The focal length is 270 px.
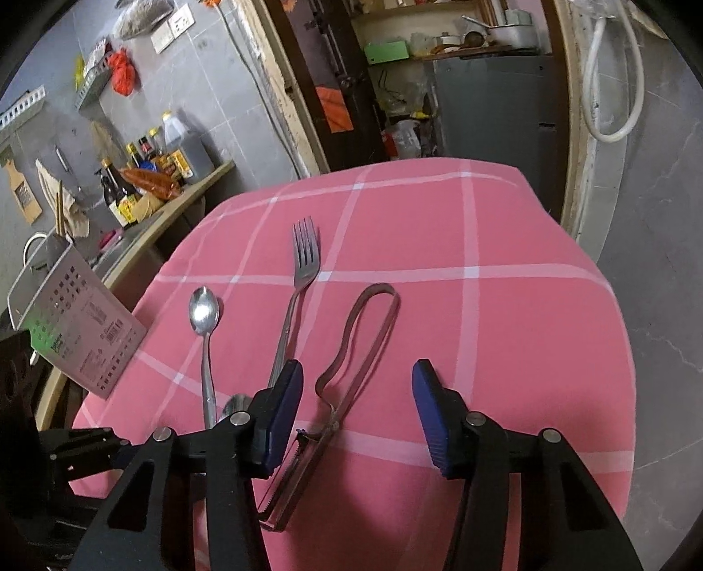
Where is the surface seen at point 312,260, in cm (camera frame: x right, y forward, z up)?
(-3.0, 20.9, 1.9)

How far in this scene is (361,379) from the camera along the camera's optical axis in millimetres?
127

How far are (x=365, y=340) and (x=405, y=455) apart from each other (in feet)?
0.222

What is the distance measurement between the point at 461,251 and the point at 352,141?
1256 millimetres

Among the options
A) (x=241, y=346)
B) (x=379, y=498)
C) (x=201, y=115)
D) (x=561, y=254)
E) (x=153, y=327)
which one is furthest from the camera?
(x=201, y=115)

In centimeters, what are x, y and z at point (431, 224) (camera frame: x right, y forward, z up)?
(5.7, 18.6, 4.4)

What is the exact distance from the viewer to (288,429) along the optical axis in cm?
8.2

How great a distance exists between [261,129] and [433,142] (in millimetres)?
1141

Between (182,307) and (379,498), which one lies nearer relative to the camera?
(379,498)

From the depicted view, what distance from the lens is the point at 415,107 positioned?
1.497 m

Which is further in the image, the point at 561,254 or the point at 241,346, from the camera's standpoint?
the point at 241,346

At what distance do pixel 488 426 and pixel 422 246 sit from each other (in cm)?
13.2

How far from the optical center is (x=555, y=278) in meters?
0.123

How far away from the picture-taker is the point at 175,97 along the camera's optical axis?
539 millimetres

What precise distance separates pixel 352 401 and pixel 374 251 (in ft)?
0.351

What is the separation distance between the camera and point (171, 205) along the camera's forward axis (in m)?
0.589

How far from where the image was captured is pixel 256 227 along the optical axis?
274 millimetres

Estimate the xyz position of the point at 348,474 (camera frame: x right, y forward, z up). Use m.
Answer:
(-0.001, 0.094, -0.078)

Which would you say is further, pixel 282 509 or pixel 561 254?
pixel 561 254

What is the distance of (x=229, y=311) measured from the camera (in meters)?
0.212

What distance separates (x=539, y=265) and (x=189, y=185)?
86.1 cm

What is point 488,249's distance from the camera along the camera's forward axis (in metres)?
0.154

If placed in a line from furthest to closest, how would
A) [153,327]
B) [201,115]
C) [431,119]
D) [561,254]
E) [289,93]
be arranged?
[431,119] > [201,115] > [289,93] > [153,327] > [561,254]
